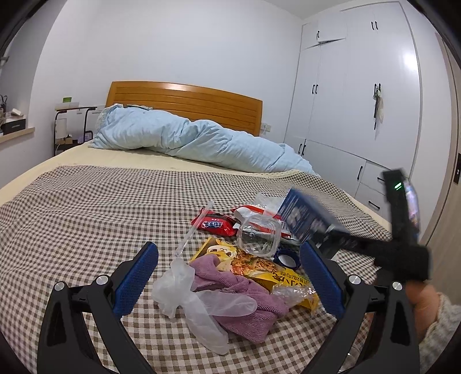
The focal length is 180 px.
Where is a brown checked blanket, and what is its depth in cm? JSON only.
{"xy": [86, 207], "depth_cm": 34.2}
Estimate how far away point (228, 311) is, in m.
0.15
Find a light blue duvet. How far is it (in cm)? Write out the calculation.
Position in the image: (184, 140)
Opposite edges: (203, 162), (210, 120)
Span in pixels = sqrt((210 - 203)^2 + (162 - 120)^2) = 43 px
Real span ≈ 22.9 cm
Depth = focal length * real span / span in pixels = 180 * 22.9 / 43 = 95.9 cm
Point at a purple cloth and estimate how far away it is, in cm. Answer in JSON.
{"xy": [259, 319], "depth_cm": 14.4}
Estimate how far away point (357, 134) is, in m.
1.17
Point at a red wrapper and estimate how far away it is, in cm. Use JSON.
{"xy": [215, 222], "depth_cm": 37.6}
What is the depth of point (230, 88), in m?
1.78
